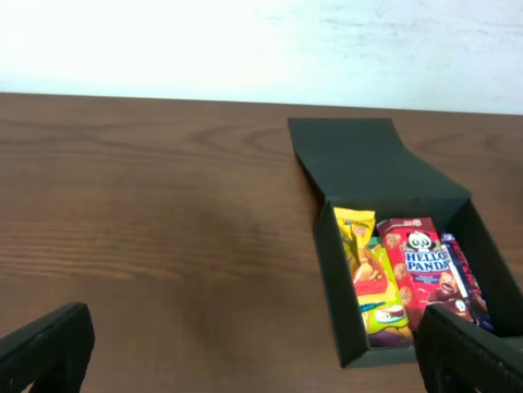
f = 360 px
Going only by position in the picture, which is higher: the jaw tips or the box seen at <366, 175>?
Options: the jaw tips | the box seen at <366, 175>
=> the box seen at <366, 175>
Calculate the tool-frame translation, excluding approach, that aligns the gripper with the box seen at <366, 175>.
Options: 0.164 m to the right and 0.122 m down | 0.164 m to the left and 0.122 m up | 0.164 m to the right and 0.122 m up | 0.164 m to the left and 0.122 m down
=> 0.164 m to the right and 0.122 m down
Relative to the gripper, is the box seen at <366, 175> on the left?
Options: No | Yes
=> No
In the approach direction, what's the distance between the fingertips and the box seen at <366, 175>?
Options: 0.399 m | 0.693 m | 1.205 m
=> 0.399 m
